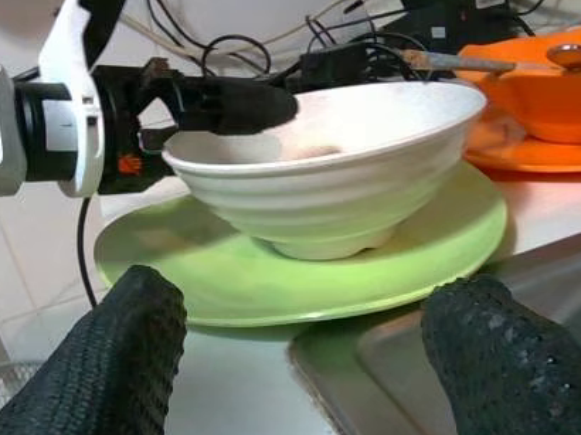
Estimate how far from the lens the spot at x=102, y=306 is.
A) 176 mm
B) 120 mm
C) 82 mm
C
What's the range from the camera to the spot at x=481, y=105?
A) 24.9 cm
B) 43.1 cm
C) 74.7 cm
A
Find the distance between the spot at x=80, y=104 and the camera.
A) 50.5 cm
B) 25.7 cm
B
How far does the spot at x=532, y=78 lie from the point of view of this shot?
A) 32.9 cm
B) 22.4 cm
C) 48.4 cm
A
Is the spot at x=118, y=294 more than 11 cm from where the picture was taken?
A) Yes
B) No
B
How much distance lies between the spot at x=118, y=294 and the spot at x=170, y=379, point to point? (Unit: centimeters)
1.6 cm
